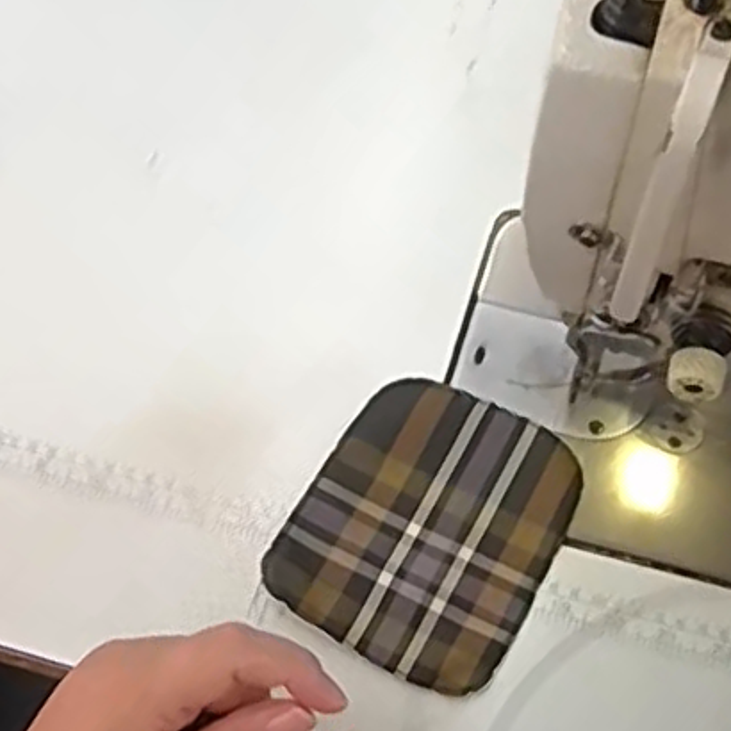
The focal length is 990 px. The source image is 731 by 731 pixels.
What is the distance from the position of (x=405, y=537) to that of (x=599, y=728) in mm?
124

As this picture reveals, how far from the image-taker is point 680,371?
1.169 ft

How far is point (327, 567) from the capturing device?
1.482 ft

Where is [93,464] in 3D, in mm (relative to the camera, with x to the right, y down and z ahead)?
(-130, 50, 485)

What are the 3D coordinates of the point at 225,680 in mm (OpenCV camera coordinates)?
(-44, 101, 308)

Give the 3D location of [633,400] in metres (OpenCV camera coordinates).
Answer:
(0.133, 0.019, 0.488)

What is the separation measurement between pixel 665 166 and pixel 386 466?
0.23 metres

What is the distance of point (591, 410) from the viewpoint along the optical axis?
489mm

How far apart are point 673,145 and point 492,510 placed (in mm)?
229

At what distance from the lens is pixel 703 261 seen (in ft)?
1.15

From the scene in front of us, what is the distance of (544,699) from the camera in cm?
41.7

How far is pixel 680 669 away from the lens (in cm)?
42.3

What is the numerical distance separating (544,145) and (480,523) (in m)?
0.19

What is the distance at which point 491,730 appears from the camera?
406 millimetres

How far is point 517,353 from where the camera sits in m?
0.51

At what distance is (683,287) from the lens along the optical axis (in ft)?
1.18

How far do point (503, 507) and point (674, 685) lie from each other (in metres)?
0.11
